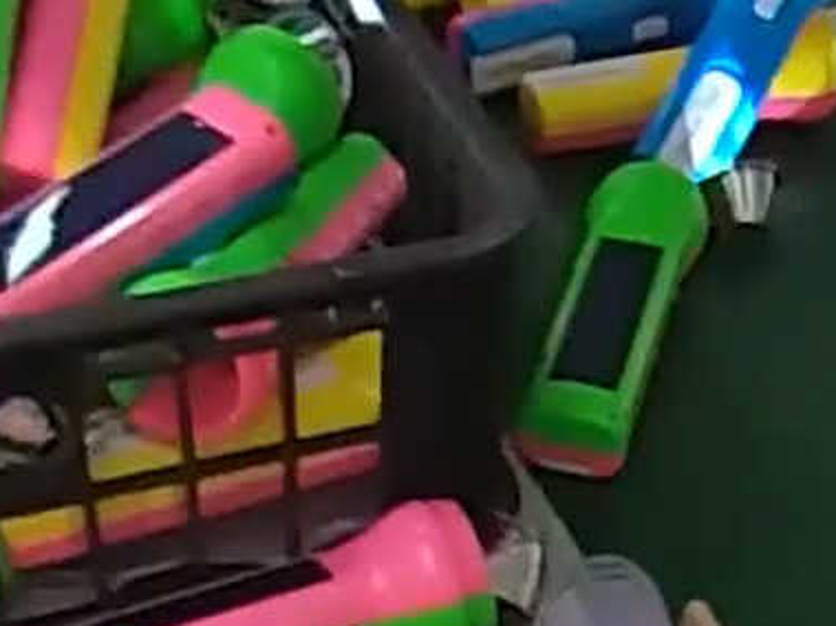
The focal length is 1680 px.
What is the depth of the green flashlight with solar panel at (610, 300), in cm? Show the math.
Opposite edges: (667, 164), (562, 472)
Actual size ≈ 12.9 cm
Size in pixels = √((667 − 562)² + (472 − 164)²) = 325 px
Distance from the camera = focal length × actual size / size in pixels = 1680 × 12.9 / 325 = 66.7 cm
